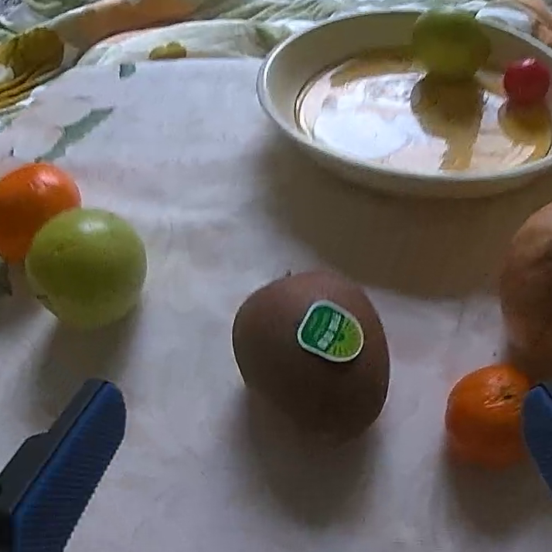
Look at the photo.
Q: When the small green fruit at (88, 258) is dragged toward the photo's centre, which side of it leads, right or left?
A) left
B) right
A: B) right
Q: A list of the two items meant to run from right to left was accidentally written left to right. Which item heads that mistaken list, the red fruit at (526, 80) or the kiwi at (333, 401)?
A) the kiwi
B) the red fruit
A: A) the kiwi
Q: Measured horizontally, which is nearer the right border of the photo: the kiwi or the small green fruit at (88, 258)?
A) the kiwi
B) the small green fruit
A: A) the kiwi
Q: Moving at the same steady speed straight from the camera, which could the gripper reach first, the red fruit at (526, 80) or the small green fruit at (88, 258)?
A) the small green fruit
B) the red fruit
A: A) the small green fruit
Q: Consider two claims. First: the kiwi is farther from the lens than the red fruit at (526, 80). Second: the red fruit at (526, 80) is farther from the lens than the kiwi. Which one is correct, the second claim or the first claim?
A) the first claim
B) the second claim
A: B) the second claim
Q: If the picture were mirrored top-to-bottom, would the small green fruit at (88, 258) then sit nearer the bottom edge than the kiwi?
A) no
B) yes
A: B) yes
